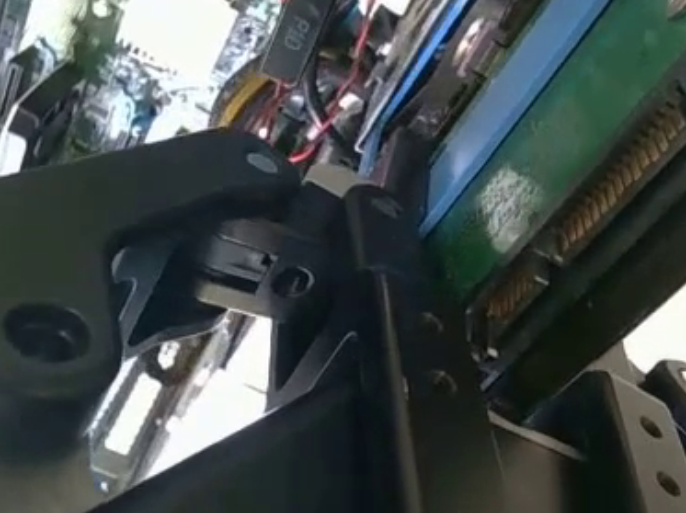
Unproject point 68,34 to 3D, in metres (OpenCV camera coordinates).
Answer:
(-0.131, -0.108, 0.362)

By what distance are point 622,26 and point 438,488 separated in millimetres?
71

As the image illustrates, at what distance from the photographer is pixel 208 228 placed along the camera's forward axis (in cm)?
10.2

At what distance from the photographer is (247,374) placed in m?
0.270

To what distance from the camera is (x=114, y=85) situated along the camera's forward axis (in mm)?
375

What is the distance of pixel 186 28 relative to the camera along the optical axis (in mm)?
344

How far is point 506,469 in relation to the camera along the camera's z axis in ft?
0.286

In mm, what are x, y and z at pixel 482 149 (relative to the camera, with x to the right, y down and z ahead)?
(24, -18, 123)

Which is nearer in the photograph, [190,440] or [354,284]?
[354,284]

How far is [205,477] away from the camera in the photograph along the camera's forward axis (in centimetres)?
7.0

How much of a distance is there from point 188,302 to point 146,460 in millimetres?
322

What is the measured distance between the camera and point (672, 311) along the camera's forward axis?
41.9 cm

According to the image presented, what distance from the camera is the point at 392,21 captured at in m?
0.277

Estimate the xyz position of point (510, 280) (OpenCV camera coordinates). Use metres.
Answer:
(0.026, 0.004, 0.110)

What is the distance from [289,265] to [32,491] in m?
0.049

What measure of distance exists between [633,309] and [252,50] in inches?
11.04

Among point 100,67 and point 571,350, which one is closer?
point 571,350

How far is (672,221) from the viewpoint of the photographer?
91mm

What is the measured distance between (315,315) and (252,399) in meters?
0.174

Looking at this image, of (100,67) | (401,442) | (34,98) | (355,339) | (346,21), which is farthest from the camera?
(100,67)

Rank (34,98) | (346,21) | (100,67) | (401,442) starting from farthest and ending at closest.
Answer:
(100,67) → (34,98) → (346,21) → (401,442)

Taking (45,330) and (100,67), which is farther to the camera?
(100,67)

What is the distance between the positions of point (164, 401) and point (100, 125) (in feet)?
0.487
